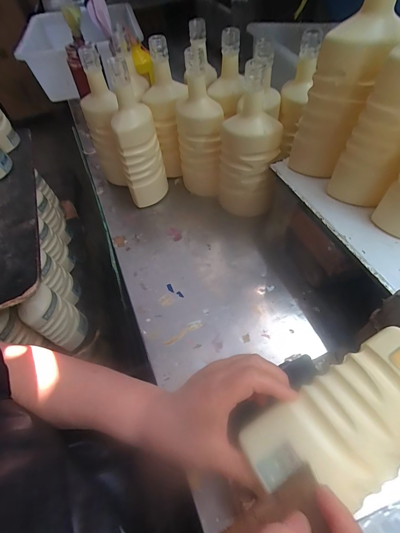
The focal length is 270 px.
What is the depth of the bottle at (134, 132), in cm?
50.5
